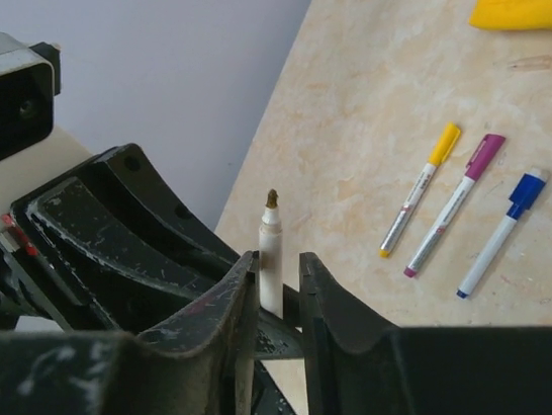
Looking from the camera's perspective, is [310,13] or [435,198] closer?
[435,198]

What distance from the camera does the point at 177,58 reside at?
72.0 centimetres

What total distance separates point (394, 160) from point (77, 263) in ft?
1.101

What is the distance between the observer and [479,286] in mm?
296

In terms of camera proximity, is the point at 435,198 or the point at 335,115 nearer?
the point at 435,198

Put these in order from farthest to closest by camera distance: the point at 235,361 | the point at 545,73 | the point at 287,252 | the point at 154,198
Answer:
the point at 287,252, the point at 545,73, the point at 154,198, the point at 235,361

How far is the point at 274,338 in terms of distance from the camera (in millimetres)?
161

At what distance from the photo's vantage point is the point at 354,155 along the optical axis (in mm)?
476

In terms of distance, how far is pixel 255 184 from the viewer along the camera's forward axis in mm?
681

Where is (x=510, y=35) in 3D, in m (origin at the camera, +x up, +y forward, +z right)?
(0.153, 0.341, 0.209)

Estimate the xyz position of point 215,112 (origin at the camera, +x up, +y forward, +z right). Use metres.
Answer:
(0.183, 0.772, -0.116)

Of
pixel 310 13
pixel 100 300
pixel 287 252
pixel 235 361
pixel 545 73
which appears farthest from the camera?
pixel 310 13

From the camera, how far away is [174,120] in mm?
745

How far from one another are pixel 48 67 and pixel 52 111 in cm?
2.2

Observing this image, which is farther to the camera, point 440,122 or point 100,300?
point 440,122

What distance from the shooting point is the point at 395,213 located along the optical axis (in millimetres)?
392

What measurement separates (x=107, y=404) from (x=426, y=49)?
0.471 metres

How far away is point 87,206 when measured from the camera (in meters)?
0.164

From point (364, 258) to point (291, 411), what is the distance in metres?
0.186

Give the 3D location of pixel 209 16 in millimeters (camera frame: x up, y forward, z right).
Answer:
(349, 724, -121)

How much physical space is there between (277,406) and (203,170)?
0.477 metres

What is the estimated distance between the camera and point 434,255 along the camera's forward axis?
1.113 ft

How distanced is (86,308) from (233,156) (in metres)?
0.655
